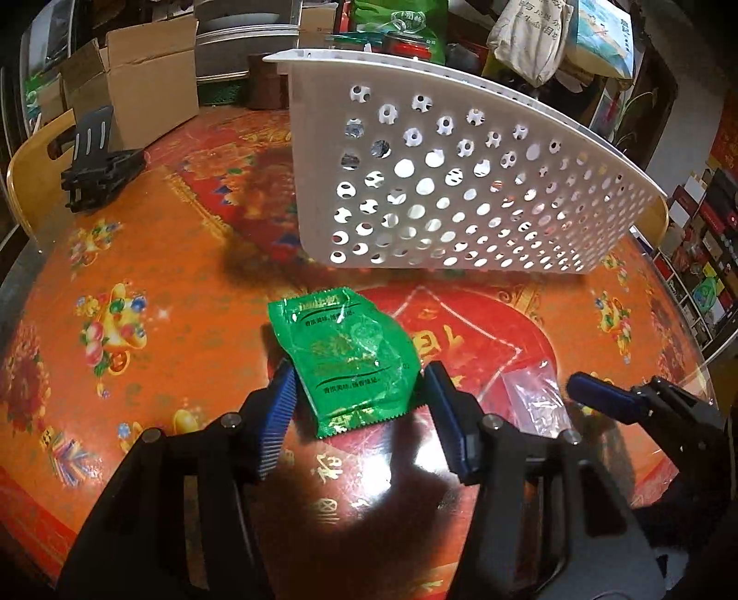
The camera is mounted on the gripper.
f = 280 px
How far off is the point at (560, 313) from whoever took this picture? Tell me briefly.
The point at (560, 313) appears at a camera distance of 19.6 centimetres.
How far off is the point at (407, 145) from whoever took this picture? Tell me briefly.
The point at (407, 145) appears at a camera distance of 10.8 centimetres.
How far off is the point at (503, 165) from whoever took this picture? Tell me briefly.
The point at (503, 165) appears at a camera distance of 11.7 centimetres.
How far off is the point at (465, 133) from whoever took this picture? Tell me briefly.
The point at (465, 133) appears at a camera distance of 10.2 centimetres.
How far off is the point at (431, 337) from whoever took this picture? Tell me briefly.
The point at (431, 337) appears at a camera distance of 16.5 centimetres.
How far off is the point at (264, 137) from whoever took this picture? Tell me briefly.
The point at (264, 137) appears at a camera distance of 34.4 centimetres.
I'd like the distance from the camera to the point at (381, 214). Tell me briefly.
Seen from the camera, the point at (381, 214) lies at a depth of 14.2 centimetres.
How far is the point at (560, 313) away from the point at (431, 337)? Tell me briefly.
Measured in 3D, the distance from the point at (560, 313) to the point at (431, 337) is 13.0 centimetres.
